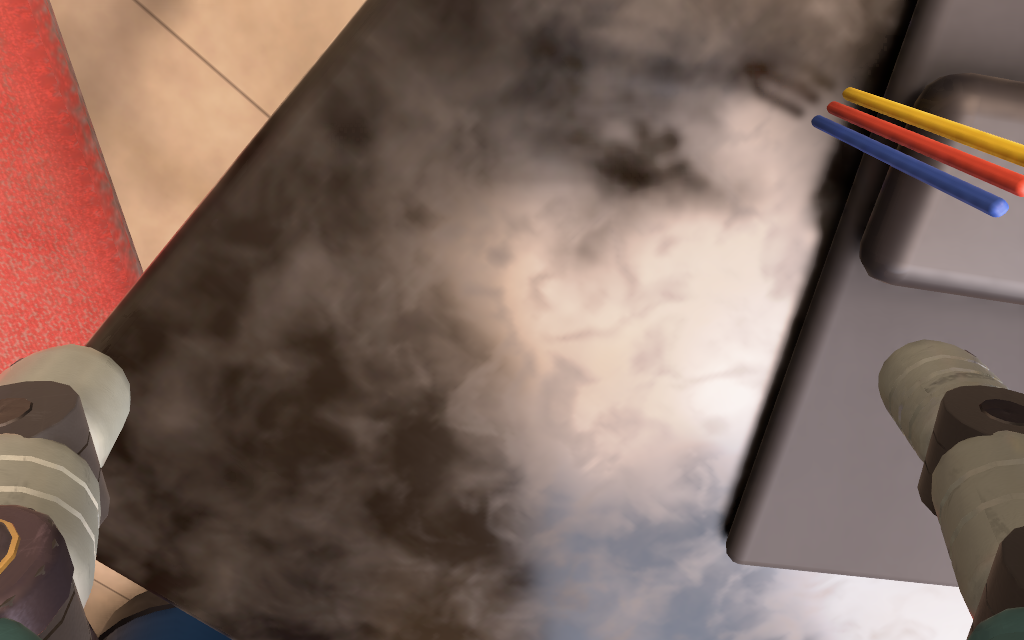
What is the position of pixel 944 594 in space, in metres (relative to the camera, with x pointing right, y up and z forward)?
(0.268, -0.170, 0.450)

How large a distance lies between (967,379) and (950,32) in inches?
7.25

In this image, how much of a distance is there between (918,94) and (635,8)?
12.3 centimetres

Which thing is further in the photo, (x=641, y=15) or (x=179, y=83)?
(x=179, y=83)

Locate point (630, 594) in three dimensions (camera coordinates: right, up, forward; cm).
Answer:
(7.3, -16.9, 44.7)

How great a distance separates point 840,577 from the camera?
1.453 feet

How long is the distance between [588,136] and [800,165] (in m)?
0.099

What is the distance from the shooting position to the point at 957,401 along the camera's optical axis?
0.168 meters

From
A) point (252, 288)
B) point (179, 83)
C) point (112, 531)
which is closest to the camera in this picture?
point (252, 288)

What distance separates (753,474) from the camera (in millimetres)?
396

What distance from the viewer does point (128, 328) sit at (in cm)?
36.5

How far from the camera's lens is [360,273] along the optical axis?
35.3 centimetres

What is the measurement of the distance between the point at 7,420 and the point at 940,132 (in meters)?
0.277

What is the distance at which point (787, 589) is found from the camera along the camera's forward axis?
0.447 meters

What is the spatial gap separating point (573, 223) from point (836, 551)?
0.244 m

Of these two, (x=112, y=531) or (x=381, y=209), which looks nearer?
(x=381, y=209)

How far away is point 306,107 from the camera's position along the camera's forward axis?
319mm

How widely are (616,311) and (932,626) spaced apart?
0.310 m

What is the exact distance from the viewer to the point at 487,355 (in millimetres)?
374

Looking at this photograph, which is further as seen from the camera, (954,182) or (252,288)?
(252,288)

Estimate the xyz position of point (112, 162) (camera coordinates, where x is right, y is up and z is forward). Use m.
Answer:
(-0.610, 0.241, 1.108)

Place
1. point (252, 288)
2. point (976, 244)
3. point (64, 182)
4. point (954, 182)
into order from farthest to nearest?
point (64, 182) > point (252, 288) > point (976, 244) > point (954, 182)

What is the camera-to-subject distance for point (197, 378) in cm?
37.8
